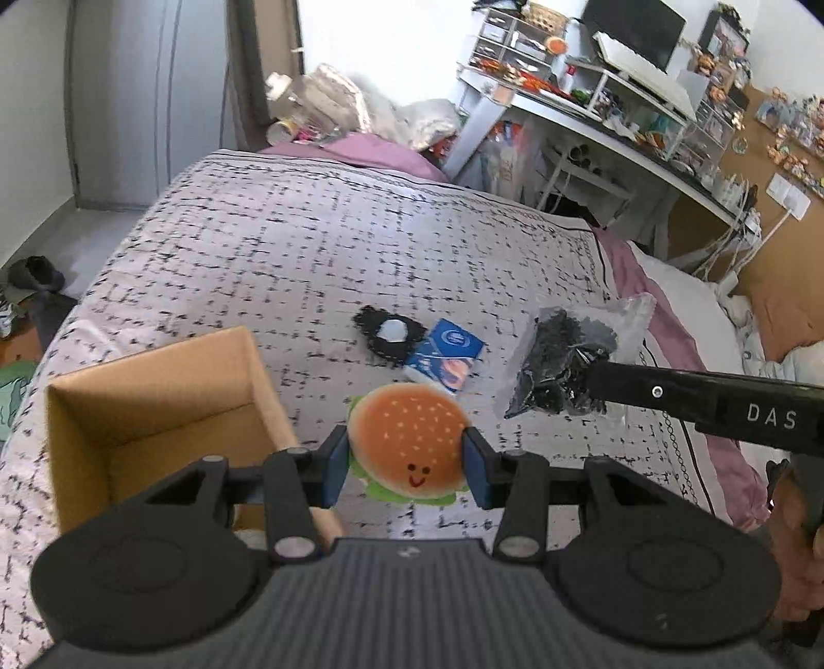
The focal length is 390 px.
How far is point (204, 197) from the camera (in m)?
0.467
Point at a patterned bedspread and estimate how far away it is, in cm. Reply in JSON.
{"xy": [309, 247], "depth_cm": 46.3}
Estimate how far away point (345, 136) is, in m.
0.730
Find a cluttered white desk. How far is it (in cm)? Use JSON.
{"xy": [593, 113], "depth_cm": 74.7}
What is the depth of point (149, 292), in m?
0.342
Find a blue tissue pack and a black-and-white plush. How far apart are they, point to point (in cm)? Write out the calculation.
Blue tissue pack: at (446, 358), depth ≈ 34.6 cm
Black-and-white plush: at (389, 332), depth ≈ 36.7 cm
Difference in the image plane ≈ 5.7 cm
Depth difference = 36.7 - 34.6 = 2.1 cm
Straight-line distance = √(difference in the image plane² + depth difference²) = √(5.7² + 2.1²) = 6.1 cm
